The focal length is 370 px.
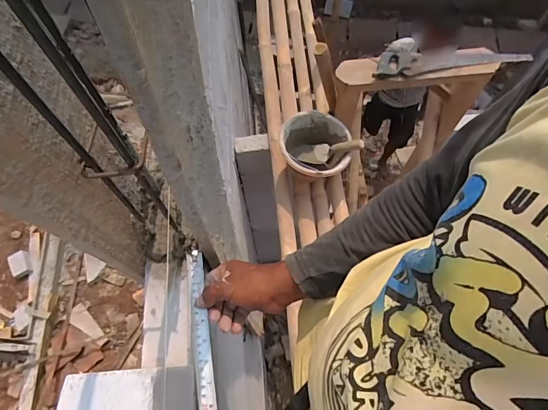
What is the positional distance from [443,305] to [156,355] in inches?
16.11

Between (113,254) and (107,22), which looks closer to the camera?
(107,22)

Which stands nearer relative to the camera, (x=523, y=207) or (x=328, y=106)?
(x=523, y=207)

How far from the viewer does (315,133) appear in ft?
4.70

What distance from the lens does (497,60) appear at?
128.7 cm

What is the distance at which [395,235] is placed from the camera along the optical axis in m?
0.41

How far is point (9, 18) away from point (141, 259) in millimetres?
350

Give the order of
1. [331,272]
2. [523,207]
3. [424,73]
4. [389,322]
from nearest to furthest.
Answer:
[523,207]
[389,322]
[331,272]
[424,73]

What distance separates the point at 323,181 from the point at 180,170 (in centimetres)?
114.4

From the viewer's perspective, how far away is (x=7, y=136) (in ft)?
0.96

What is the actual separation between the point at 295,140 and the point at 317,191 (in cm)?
21.7

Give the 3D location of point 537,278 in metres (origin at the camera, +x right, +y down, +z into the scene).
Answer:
(0.111, 0.031, 0.158)

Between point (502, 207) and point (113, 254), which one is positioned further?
point (113, 254)

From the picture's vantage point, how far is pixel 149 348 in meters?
0.50

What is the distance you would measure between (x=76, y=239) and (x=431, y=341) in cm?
34.7

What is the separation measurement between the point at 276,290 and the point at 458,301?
0.952 feet

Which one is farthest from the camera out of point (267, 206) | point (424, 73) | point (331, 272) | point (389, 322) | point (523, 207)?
point (267, 206)

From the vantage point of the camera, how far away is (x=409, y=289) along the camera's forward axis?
26.5 centimetres

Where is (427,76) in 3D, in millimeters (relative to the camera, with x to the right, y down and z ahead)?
(529, -446, 1289)

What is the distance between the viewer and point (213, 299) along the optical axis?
1.552 feet

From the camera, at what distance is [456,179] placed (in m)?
0.34

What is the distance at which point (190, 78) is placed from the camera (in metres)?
0.37

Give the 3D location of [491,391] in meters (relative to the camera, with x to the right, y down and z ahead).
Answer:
(0.104, 0.089, 0.179)
